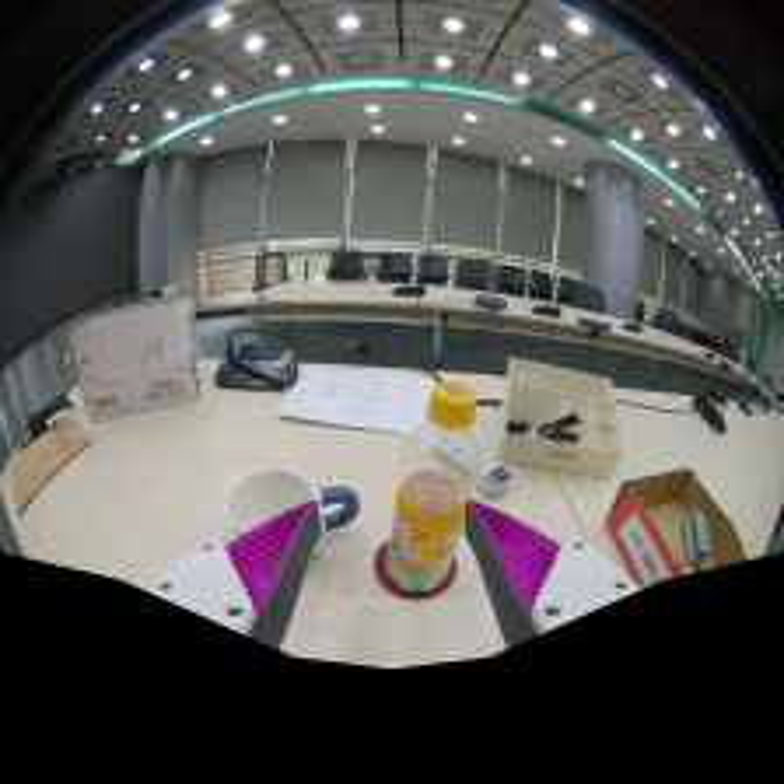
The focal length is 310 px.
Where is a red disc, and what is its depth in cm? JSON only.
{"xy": [383, 575], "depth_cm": 27.8}
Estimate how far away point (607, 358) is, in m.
1.87
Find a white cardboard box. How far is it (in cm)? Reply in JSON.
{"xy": [138, 358], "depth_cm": 45.5}
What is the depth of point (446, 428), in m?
0.19
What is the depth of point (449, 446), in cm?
18.7
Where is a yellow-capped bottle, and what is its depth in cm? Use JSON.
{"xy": [442, 460], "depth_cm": 18.6}
